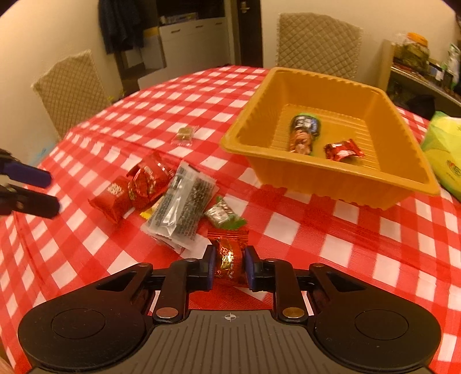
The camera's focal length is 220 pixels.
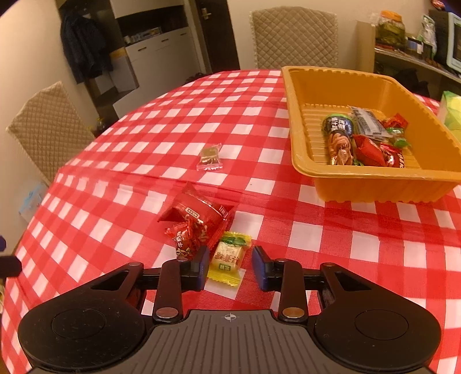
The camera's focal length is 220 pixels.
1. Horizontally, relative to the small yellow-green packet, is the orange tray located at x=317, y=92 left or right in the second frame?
Right.
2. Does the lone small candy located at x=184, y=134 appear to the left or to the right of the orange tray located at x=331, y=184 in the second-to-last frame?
Left.
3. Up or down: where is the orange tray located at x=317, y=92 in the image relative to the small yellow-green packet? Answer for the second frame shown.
Up.
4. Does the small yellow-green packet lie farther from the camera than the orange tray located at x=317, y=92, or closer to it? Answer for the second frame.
Closer.
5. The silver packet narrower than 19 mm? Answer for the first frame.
No.
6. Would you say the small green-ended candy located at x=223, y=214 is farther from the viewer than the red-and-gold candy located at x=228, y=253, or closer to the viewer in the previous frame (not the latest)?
Farther.
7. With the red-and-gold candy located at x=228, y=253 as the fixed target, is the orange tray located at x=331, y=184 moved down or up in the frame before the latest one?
Down.
